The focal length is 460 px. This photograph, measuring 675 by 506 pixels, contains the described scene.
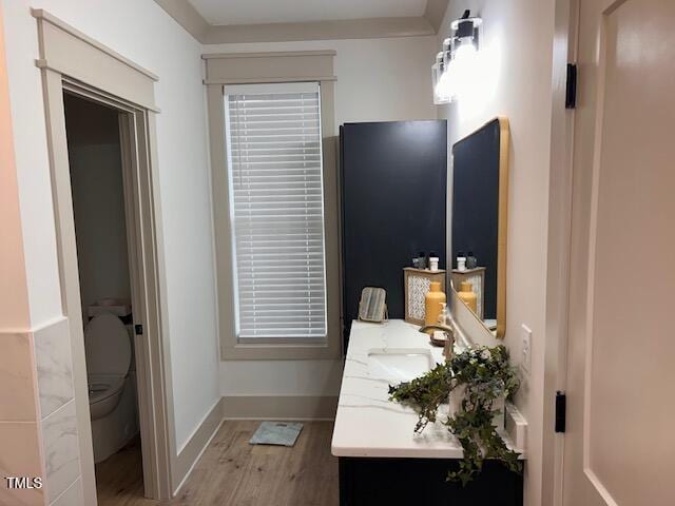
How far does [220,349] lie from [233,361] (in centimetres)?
12

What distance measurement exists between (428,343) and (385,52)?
1870 mm

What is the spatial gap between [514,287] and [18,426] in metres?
1.63

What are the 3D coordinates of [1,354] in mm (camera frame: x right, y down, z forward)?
(-1047, 317, 1427)

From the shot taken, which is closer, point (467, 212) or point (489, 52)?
point (489, 52)

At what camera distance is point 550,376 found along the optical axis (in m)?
1.11

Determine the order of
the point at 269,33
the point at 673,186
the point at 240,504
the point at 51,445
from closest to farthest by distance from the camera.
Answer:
the point at 673,186 < the point at 51,445 < the point at 240,504 < the point at 269,33

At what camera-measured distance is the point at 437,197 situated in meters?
2.63

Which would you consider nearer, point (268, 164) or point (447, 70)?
point (447, 70)

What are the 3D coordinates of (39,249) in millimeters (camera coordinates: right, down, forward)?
(-970, -12, 1490)

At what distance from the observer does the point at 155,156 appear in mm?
2266

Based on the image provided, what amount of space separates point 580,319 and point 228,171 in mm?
2544

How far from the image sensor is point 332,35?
295cm

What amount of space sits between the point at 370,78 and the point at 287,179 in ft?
2.80

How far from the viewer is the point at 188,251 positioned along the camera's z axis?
2701 mm

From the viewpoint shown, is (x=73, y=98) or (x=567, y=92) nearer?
(x=567, y=92)

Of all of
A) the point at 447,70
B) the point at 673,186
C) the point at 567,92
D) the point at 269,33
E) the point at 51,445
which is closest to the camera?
the point at 673,186

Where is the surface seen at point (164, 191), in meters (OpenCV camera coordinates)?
(-0.90, -0.32, 2.38)

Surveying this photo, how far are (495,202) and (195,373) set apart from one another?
6.84 ft

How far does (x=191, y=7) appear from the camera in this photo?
263cm

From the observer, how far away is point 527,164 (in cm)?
129

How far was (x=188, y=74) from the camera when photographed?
109 inches

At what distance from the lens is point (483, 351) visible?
1.52m
